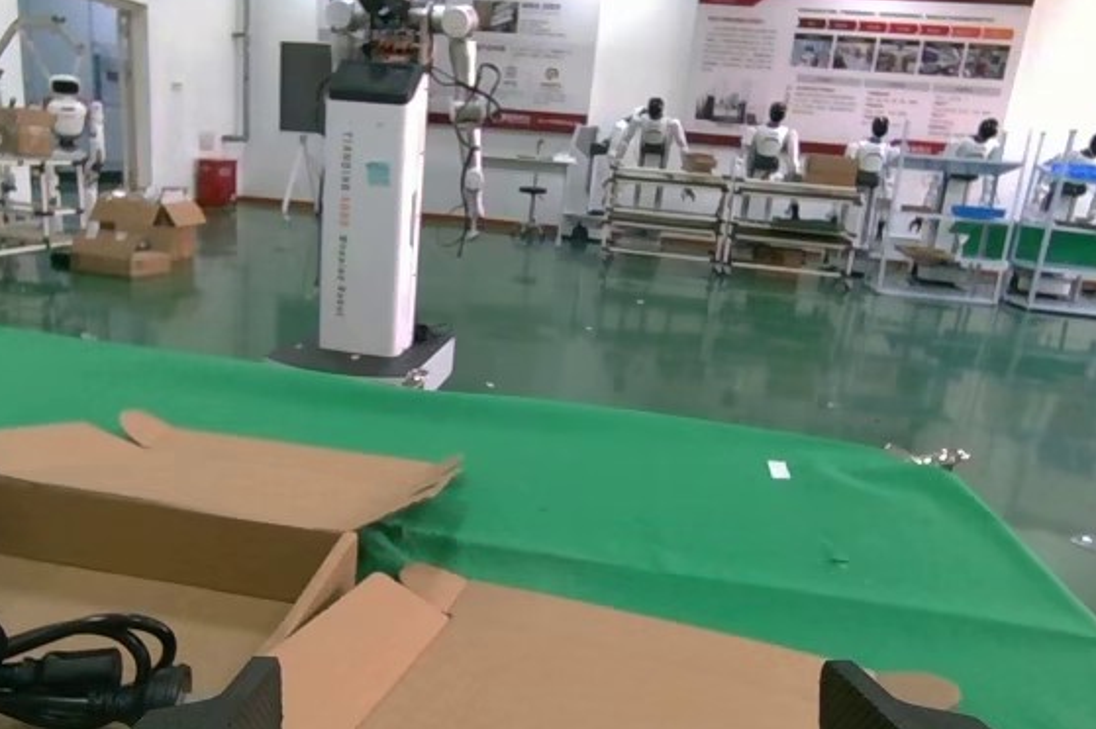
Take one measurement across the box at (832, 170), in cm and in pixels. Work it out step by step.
Actual span ≈ 38.7 cm
Opposite edges: (807, 168), (856, 173)
Span in the image = √((856 − 807)² + (173 − 168)²) = 49 px
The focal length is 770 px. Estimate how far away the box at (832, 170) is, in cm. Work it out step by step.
Depth = focal length × actual span / span in the image = 770 × 38.7 / 49 = 608.1 cm
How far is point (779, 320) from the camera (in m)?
4.862
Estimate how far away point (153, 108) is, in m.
6.429
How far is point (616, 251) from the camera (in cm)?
656.0
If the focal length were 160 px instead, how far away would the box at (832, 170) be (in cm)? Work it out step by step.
Depth = focal length × actual span / span in the image = 160 × 38.7 / 49 = 126.4 cm
